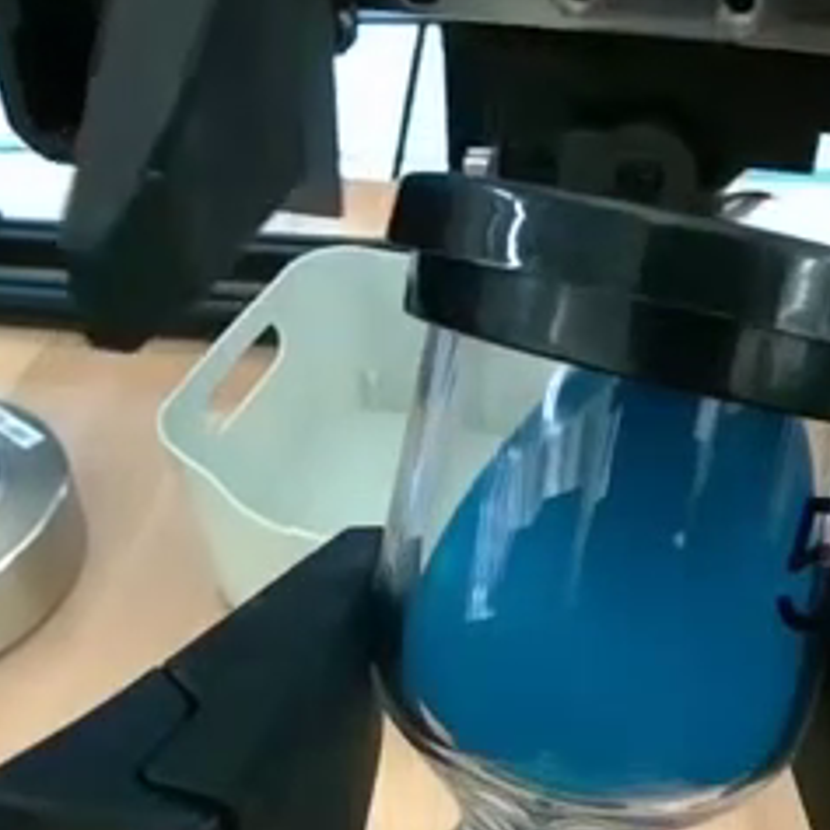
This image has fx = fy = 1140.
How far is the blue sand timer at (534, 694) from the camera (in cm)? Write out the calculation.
Physical size ~ 3.3 cm
Edges: (380, 657), (789, 756)
Size in the image = sqrt((789 - 380)**2 + (756 - 657)**2) = 421 px
Depth = focal length * physical size / size in the image = 1140 * 3.3 / 421 = 8.9 cm
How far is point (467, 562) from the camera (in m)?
0.087
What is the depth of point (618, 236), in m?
0.078
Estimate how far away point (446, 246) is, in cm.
8.6
